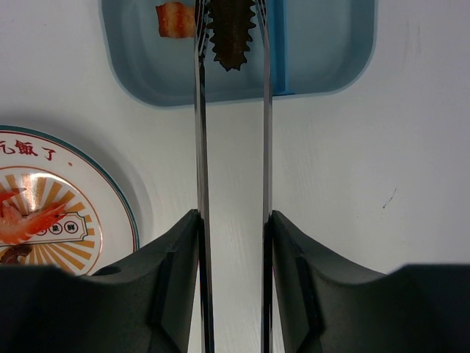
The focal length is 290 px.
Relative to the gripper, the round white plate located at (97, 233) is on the left.
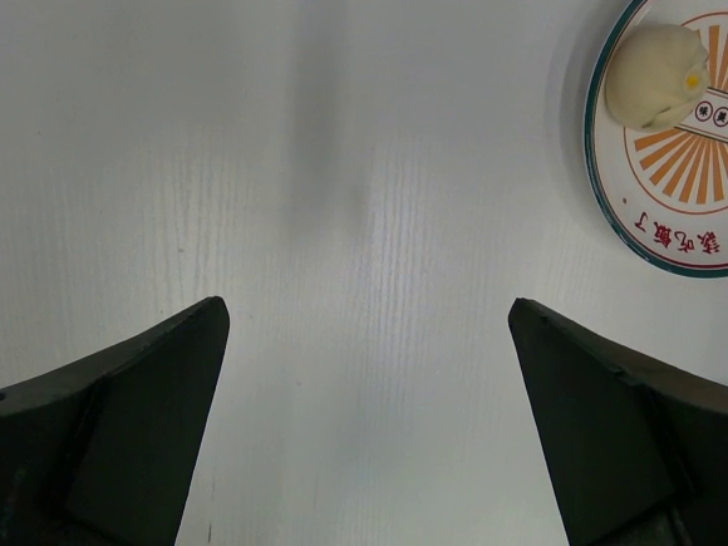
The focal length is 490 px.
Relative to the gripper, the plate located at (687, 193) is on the right.
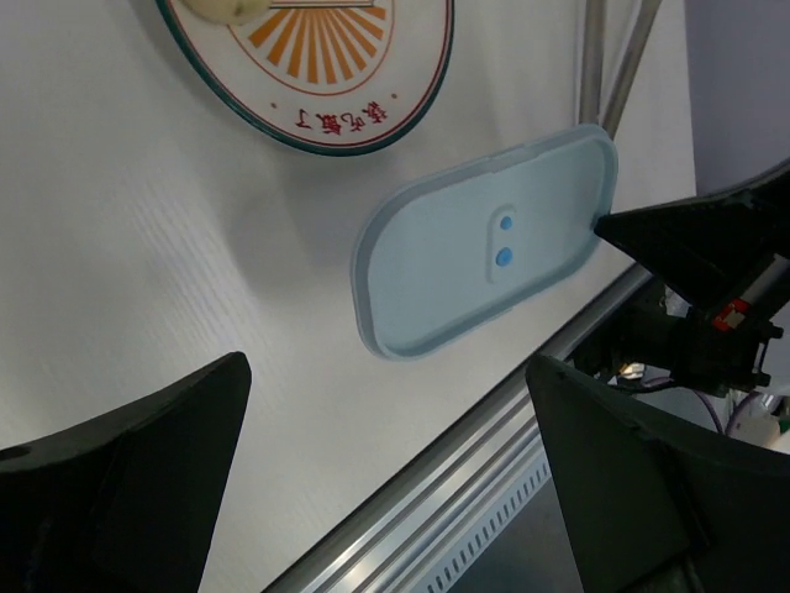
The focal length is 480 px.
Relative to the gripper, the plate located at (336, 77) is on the left.
